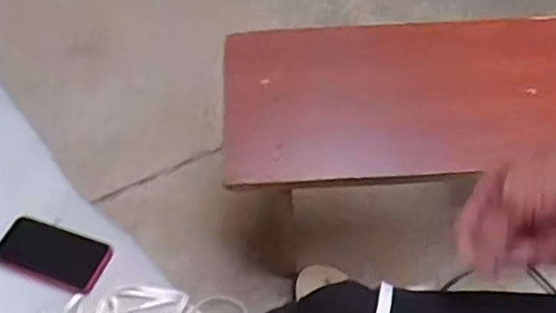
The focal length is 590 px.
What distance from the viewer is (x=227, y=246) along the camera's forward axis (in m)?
0.91

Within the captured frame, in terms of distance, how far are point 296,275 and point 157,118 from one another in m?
0.34

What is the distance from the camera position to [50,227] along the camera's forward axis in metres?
0.90

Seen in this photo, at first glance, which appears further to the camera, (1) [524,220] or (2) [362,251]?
(2) [362,251]

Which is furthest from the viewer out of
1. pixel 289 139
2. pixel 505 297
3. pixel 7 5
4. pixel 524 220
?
pixel 7 5

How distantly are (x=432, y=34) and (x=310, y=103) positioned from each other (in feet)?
0.68

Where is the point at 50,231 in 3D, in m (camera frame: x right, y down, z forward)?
(-0.338, 0.112, 0.896)

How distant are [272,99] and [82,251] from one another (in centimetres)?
38.4

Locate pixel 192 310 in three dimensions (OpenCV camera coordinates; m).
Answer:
(-0.117, 0.211, 0.815)

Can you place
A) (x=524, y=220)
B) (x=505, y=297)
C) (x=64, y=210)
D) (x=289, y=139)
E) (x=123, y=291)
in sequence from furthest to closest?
(x=64, y=210)
(x=123, y=291)
(x=289, y=139)
(x=505, y=297)
(x=524, y=220)

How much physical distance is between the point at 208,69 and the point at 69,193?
36.9 cm

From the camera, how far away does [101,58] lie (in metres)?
1.28

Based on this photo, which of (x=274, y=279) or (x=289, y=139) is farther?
(x=274, y=279)

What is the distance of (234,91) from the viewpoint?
726 mm

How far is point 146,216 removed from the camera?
912mm

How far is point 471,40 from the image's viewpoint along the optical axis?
77.8cm

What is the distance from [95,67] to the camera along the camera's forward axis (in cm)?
128.7

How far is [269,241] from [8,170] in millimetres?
442

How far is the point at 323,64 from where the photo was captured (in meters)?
0.75

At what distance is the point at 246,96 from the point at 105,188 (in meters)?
0.36

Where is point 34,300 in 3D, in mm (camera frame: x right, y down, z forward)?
(-341, 202, 845)

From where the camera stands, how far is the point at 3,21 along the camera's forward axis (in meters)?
1.37

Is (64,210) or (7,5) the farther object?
(7,5)
